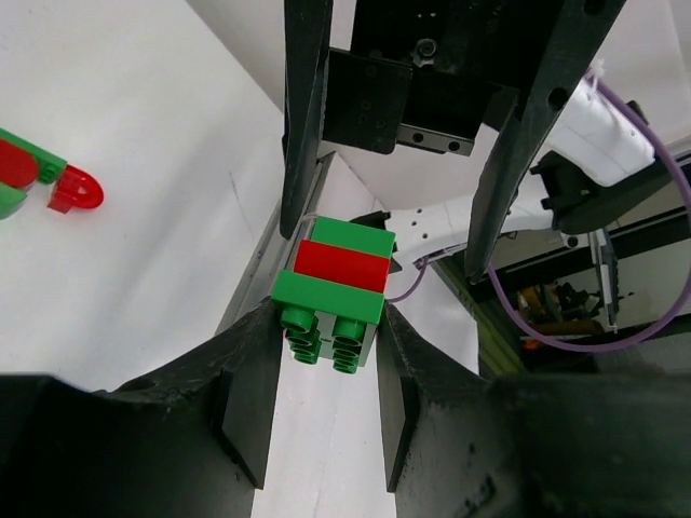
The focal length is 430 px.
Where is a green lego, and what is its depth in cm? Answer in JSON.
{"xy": [51, 166], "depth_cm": 36.7}
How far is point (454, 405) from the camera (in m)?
0.045
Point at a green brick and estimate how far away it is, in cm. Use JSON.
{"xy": [335, 232], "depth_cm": 16.5}
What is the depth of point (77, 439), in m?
0.042
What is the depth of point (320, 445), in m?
0.539
